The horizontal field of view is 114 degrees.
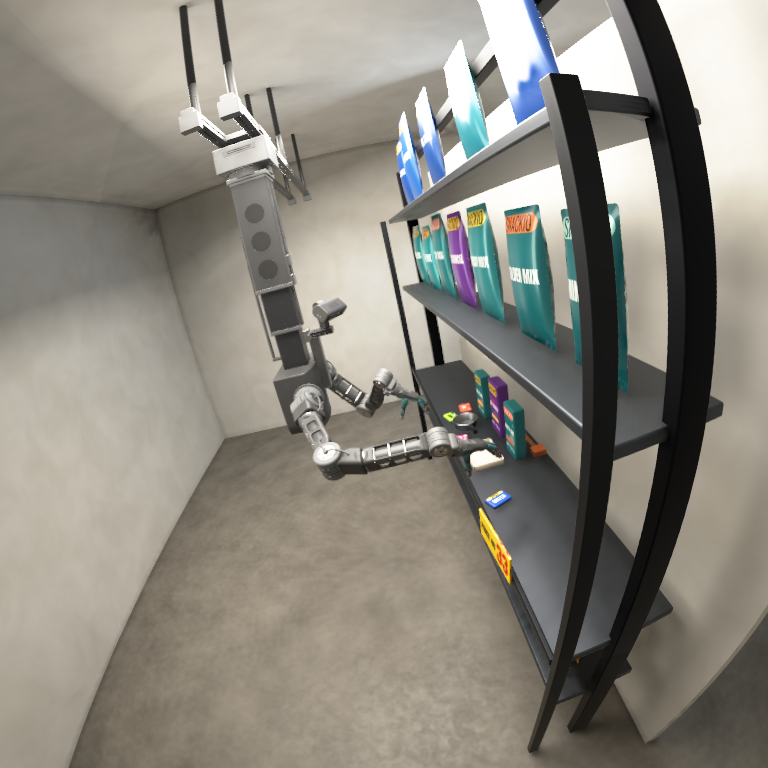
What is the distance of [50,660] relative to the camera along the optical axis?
117.1 cm

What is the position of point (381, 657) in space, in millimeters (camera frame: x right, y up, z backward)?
(-13, -1397, -1639)

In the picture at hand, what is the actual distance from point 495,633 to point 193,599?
197.4 cm

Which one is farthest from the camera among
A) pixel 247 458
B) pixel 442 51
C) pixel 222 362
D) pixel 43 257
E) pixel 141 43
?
pixel 222 362

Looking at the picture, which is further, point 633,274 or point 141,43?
point 141,43

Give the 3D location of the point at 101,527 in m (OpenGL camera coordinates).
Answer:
(-1.980, -1.006, -2.081)

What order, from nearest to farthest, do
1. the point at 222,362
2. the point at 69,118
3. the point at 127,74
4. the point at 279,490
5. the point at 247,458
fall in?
the point at 127,74, the point at 69,118, the point at 279,490, the point at 247,458, the point at 222,362

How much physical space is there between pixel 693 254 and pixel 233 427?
16.120ft

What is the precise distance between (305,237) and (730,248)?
401.9 cm

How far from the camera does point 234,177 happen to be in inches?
51.78

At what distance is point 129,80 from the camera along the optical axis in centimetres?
113.4

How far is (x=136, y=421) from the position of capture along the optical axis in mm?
2870

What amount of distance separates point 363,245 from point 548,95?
12.968 feet

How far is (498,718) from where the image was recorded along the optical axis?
1187 millimetres

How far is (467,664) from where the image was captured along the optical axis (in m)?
1.501

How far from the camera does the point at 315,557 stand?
8.052 feet

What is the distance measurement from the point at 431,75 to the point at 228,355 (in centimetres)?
361.7

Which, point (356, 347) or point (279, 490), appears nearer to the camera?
point (279, 490)

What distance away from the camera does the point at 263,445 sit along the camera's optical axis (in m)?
4.285

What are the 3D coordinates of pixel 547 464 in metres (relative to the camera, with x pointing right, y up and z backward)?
(0.702, -0.345, -1.538)

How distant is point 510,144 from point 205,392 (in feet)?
15.071

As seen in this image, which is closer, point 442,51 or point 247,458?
point 442,51

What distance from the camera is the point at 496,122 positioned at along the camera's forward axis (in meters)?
1.332
